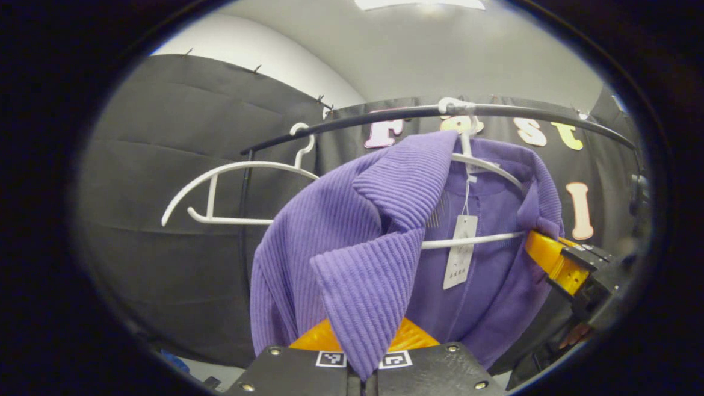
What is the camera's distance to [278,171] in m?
1.043

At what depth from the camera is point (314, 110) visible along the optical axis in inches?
50.89

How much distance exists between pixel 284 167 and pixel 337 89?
7.753 feet

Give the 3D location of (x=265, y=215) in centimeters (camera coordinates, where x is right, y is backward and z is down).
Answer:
(-46.2, -94.4, 10.3)

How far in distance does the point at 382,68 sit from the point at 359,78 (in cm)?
40.0

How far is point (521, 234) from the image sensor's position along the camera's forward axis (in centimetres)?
16.4

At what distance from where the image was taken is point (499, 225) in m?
0.186

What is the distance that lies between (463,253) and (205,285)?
3.338 ft

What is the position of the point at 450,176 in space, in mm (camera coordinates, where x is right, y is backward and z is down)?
(110, -194, -28)

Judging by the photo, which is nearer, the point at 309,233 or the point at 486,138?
the point at 309,233

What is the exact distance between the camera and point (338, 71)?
215.5 cm

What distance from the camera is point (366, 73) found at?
2.143m

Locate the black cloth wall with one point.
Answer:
[172, 137]

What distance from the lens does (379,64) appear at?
6.318 ft

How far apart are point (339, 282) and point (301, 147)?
1.211m

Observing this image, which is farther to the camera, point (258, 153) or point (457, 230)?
point (258, 153)

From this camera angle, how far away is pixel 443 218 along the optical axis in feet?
0.604

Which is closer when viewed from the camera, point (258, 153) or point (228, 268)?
point (228, 268)
